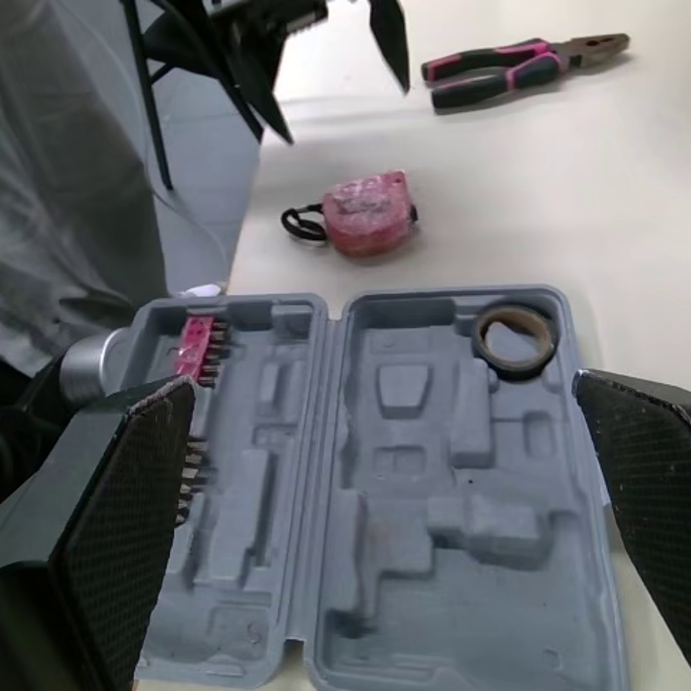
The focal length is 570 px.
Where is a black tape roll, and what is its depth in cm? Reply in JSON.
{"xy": [518, 317], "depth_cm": 30.3}
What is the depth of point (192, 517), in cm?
27.4
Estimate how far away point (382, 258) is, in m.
0.361
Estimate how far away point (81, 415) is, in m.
0.075
